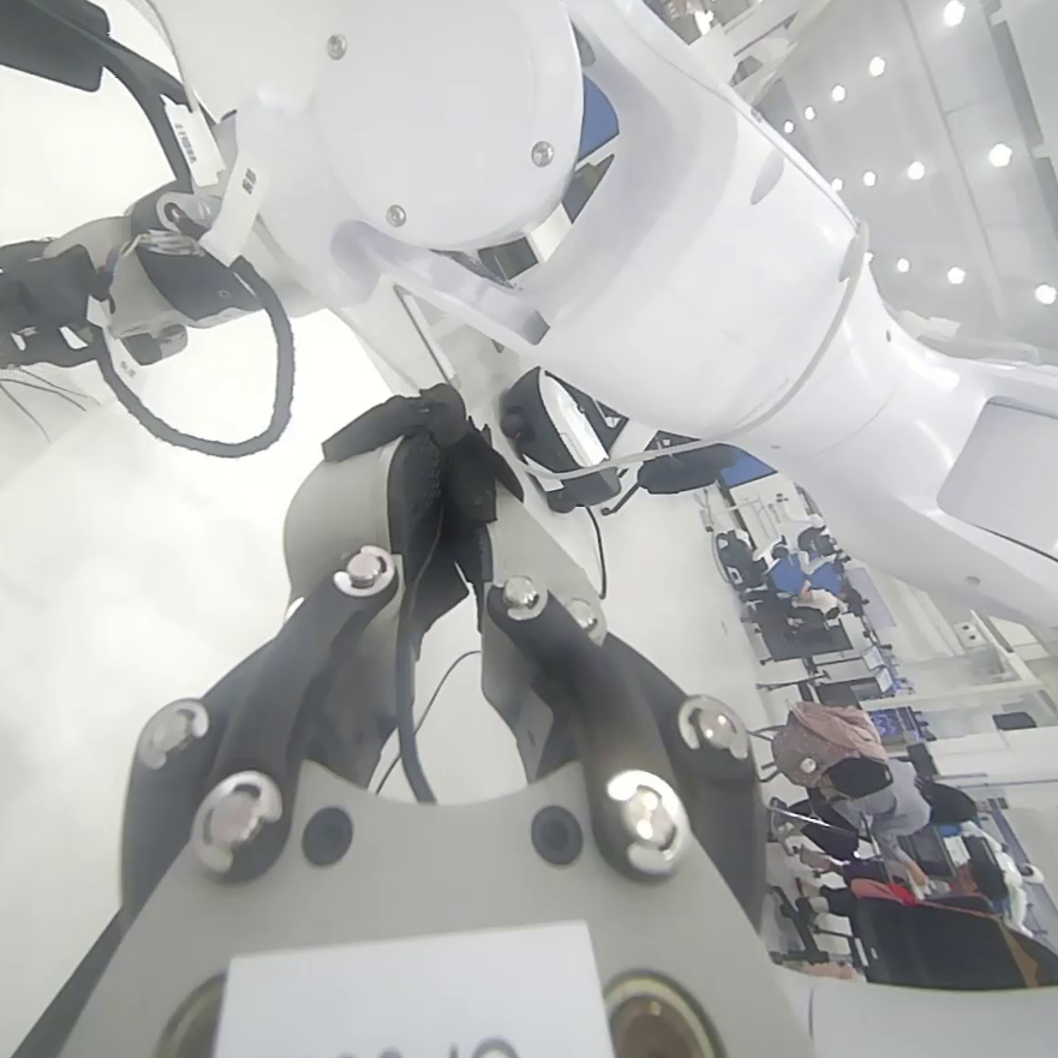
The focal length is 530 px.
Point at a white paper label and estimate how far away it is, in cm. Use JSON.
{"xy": [492, 1011], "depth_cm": 4.8}
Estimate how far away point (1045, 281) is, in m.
4.752
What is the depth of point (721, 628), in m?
4.633
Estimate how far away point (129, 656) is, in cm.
32.0
